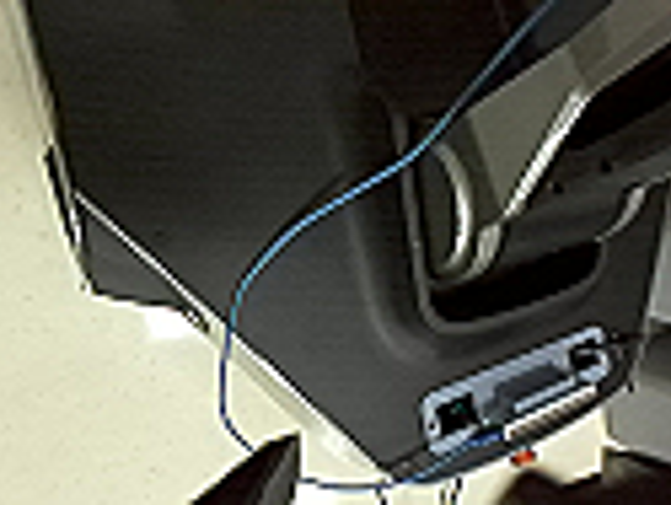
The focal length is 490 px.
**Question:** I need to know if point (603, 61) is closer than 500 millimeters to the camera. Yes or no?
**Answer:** Yes

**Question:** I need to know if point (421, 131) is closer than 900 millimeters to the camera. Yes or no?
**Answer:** Yes

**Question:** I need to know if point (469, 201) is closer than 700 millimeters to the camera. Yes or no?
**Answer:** Yes

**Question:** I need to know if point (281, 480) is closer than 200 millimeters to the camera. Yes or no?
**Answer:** Yes

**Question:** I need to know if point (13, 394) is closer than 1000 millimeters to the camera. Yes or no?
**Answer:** Yes

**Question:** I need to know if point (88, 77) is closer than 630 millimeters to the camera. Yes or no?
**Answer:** Yes

